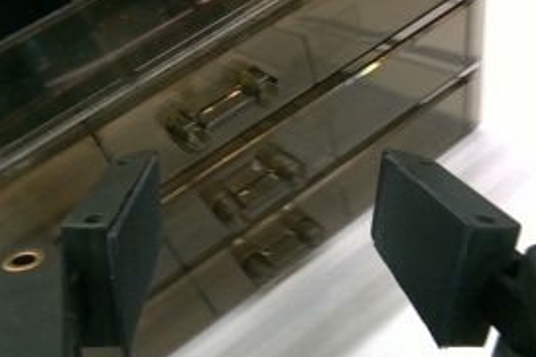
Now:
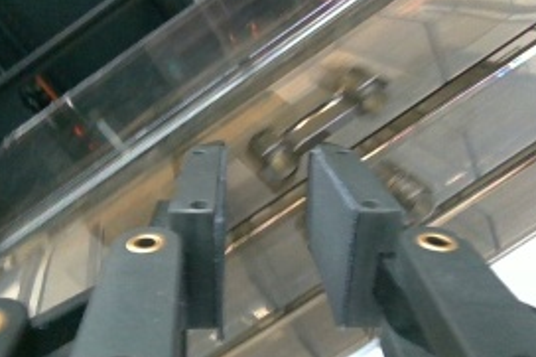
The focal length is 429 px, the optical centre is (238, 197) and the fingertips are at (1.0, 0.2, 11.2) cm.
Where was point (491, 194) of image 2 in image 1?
[345, 171]
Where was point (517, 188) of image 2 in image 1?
[362, 167]
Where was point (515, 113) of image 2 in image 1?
[360, 112]
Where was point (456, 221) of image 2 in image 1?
[319, 193]
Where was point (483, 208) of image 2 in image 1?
[339, 182]
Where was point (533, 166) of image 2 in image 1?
[372, 152]
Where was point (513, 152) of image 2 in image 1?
[359, 141]
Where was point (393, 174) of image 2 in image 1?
[277, 153]
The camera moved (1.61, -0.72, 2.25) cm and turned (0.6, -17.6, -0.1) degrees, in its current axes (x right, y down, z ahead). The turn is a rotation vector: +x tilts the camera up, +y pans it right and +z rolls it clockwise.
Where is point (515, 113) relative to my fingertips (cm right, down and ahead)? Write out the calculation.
Same point in image 1: (360, 112)
Lens distortion: small
With the camera's turn undone = (360, 112) rotated by (-0.6, 17.6, 0.1) degrees = (521, 104)
Parallax in y = 104 - 113 = -9 px, too small to triangulate
Depth by eye ≈ 12.0 cm
Right of the camera = (x - centre x) · depth / focal length = (515 - 238) · 12.0 / 429 = 7.7 cm
Down from the camera = (y - centre y) · depth / focal length = (113 - 197) · 12.0 / 429 = -2.3 cm
Offset = (right, down, depth) - fingertips = (7.7, -2.3, 12.0) - (1.0, 0.2, 11.2) = (6.7, -2.5, 0.8) cm
If I closed now, would that point be between the fingertips? no
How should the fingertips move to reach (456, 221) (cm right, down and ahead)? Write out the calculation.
Same point in image 1: (319, 193)
Lens distortion: small
With the camera's turn undone = (319, 193) rotated by (-0.6, 17.6, 0.1) degrees = (469, 198)
Parallax in y = 198 - 221 = -23 px
Pixels from centre = 198 - 197 = 1 px
Depth = (focal length · move down - pixels from centre · move ahead) / parallax = (429 · (-0.72) - 1 · 2.25) / (-23) = (-308.88 - 2.25) / (-23) = -311.13 / (-23) = 13.5 cm
Right of the camera = (x - centre x) · depth / focal length = (456 - 238) · 13.5 / 429 = 6.9 cm
Down from the camera = (y - centre y) · depth / focal length = (221 - 197) · 13.5 / 429 = 0.8 cm
Offset = (right, down, depth) - fingertips = (6.9, 0.8, 13.5) - (1.0, 0.2, 11.2) = (5.9, 0.6, 2.3) cm
If I closed now, would that point be between the fingertips? no
